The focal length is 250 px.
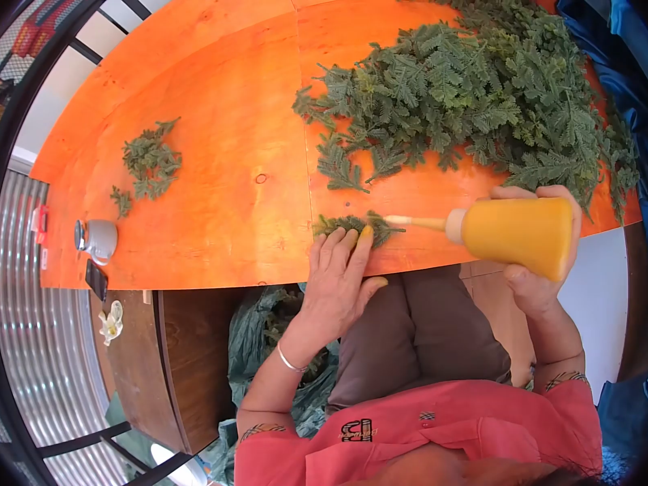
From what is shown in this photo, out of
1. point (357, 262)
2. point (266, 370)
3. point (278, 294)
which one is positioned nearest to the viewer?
point (357, 262)

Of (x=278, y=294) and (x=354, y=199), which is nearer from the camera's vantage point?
(x=354, y=199)

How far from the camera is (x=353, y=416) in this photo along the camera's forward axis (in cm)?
26.2

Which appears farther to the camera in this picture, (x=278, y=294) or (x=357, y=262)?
(x=278, y=294)

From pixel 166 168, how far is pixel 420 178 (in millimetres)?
474

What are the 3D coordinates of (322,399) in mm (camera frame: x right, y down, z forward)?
(-2, 349, 478)

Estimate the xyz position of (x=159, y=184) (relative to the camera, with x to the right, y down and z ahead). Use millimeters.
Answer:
(-339, -118, 423)

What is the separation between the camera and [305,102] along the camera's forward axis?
361 mm

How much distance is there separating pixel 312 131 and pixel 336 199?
0.405ft

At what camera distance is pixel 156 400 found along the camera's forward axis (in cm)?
41.2

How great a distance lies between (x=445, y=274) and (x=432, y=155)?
177mm

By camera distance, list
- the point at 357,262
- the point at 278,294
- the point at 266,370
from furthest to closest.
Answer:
the point at 278,294
the point at 266,370
the point at 357,262

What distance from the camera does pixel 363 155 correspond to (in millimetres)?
355

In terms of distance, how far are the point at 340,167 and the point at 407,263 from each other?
0.162 meters

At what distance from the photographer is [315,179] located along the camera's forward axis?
0.365m

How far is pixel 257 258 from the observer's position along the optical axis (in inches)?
14.49

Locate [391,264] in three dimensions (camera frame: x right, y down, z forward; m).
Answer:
(0.089, 0.028, 0.323)

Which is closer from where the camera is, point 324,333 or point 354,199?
point 324,333

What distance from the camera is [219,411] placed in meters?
0.531

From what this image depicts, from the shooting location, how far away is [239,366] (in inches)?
22.96

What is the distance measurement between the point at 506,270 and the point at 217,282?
1.268 ft

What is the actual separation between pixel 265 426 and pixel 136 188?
1.696ft

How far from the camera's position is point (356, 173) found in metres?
0.341
